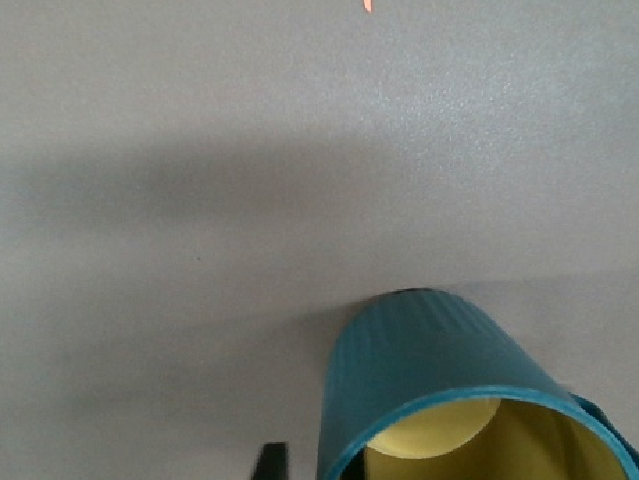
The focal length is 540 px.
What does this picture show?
A teal cup with a yellow interior is on a plain grey surface, with a dark gripper tip at the bottom edge and a bit of something orange at the top.
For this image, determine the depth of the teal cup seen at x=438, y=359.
0.135 metres
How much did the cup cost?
Can't tell from the photo.
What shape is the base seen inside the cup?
The base inside the cup is round.
